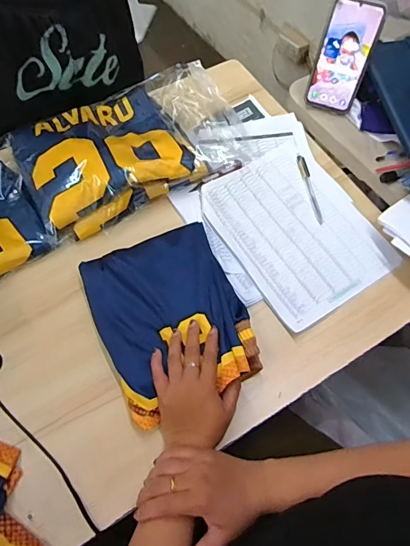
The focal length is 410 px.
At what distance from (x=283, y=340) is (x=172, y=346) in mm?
161

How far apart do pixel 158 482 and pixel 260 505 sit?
11.1 centimetres

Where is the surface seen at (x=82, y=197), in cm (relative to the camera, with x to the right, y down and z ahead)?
(-18.1, -11.1, 60.1)

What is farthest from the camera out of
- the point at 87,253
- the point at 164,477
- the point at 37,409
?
the point at 87,253

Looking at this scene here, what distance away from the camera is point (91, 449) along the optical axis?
0.515 meters

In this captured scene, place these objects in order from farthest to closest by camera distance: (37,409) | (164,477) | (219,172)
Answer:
(219,172) → (37,409) → (164,477)

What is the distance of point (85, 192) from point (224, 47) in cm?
166.7

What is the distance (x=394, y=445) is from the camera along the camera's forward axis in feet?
1.381

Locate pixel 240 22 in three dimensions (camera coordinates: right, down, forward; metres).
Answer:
(0.152, -1.068, 1.742)

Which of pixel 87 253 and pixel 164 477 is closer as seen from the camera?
pixel 164 477

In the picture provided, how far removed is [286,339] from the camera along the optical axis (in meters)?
0.578

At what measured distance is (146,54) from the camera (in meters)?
2.009

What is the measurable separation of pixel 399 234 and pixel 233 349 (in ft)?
0.998

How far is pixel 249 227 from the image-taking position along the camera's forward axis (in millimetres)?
645

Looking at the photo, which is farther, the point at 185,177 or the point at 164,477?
the point at 185,177

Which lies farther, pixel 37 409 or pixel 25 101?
pixel 25 101

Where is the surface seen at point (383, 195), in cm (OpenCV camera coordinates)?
(28.9, -12.6, 66.0)

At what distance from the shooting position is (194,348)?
0.523m

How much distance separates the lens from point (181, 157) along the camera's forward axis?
62.8cm

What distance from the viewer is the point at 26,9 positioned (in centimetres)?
59.3

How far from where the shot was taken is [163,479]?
43.7 centimetres

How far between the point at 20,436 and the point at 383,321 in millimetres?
516

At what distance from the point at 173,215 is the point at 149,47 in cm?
174.7
